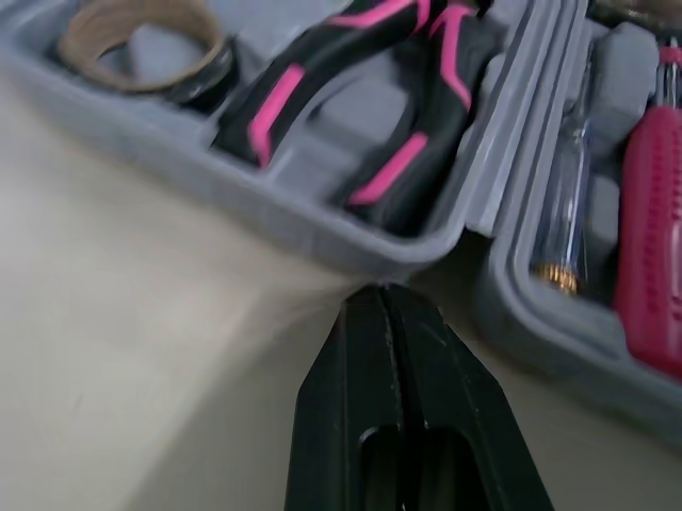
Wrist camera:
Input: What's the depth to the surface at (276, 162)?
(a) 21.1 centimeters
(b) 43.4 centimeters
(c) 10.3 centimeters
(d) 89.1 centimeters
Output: (c)
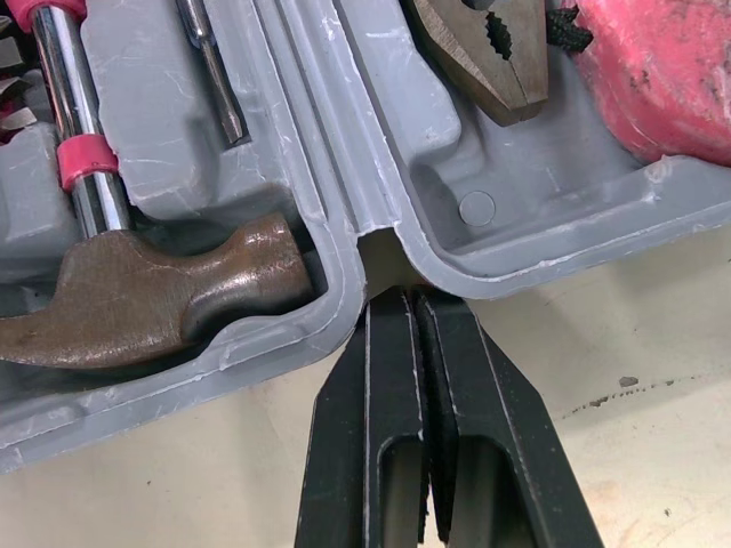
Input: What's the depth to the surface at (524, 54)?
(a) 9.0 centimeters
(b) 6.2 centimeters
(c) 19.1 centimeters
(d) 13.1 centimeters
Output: (a)
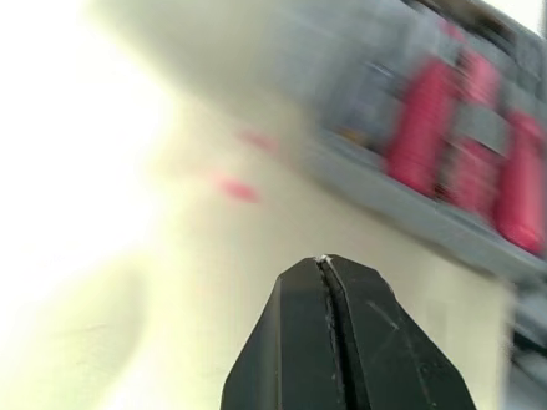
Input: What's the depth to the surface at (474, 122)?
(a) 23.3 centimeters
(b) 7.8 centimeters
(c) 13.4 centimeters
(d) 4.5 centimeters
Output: (a)
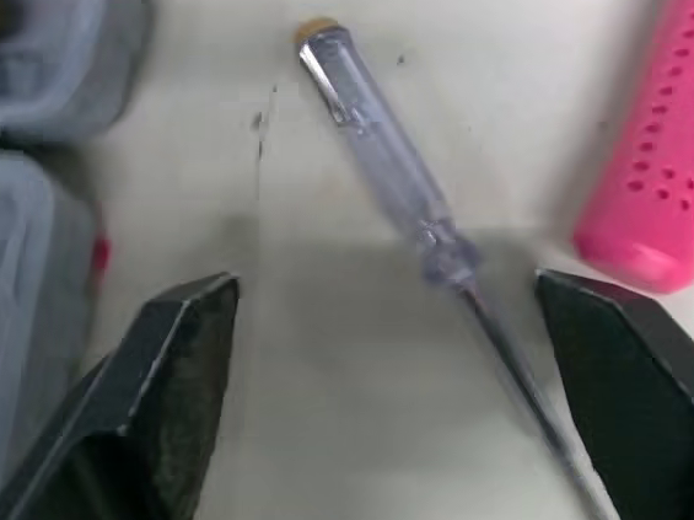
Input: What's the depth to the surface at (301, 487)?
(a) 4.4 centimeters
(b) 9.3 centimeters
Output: (b)
